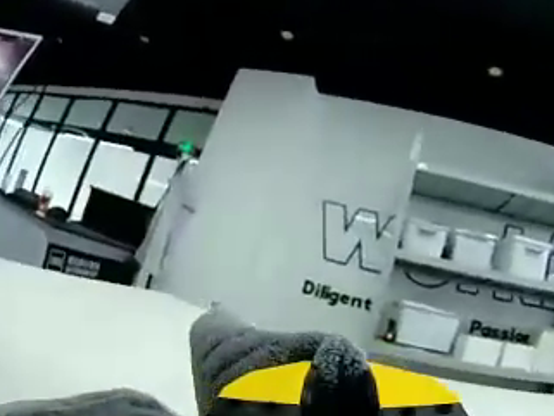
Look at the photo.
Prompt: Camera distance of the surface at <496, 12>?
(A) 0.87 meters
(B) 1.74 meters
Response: B

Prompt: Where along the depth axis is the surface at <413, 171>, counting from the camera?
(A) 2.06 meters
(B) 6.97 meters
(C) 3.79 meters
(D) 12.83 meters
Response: A

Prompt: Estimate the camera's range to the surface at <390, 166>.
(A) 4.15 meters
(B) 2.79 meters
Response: B

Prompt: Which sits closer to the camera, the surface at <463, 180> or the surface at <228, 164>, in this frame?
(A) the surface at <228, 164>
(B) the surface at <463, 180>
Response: B

